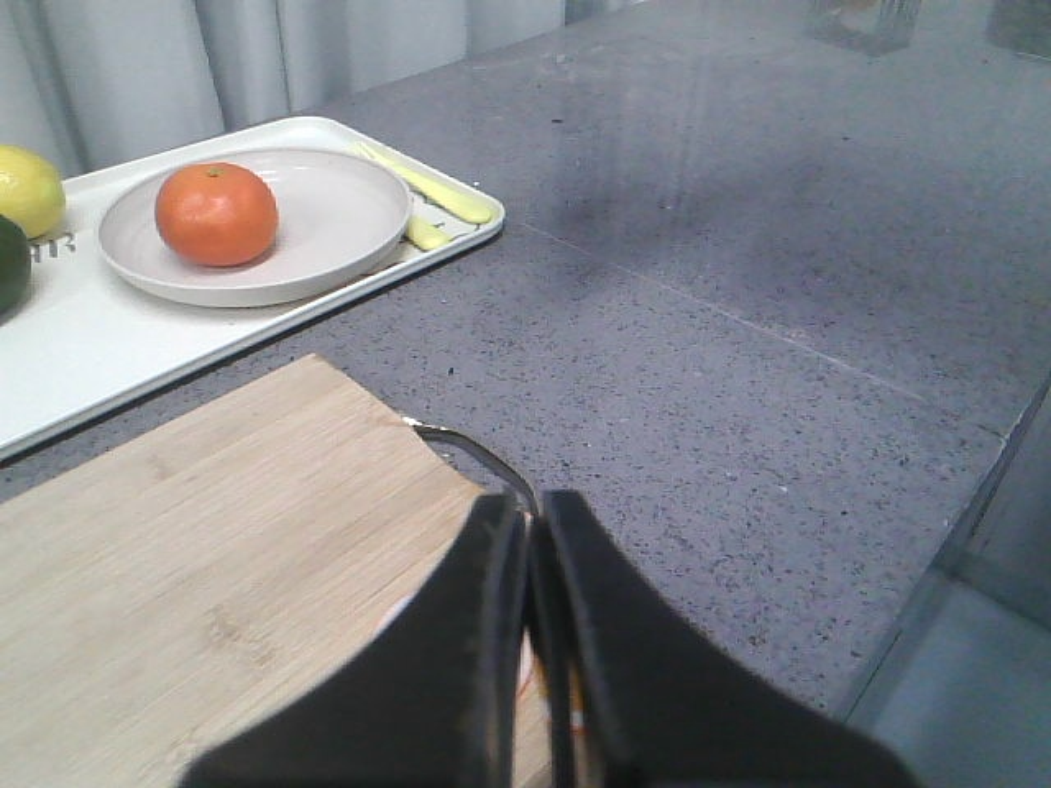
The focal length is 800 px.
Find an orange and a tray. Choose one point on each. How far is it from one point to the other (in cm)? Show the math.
Orange: pixel (217, 209), depth: about 48.2 cm
Tray: pixel (92, 343), depth: about 45.6 cm
Difference in the image plane: about 10.0 cm
Depth difference = 48.2 - 45.6 = 2.6 cm
Straight-line distance = sqrt(difference in the image plane^2 + depth difference^2) = sqrt(10.0^2 + 2.6^2) = 10.3 cm
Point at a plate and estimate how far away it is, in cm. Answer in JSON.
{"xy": [345, 209], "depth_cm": 59.2}
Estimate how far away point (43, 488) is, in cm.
35.2
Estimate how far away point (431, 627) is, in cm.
8.1
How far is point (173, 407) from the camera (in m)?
0.420
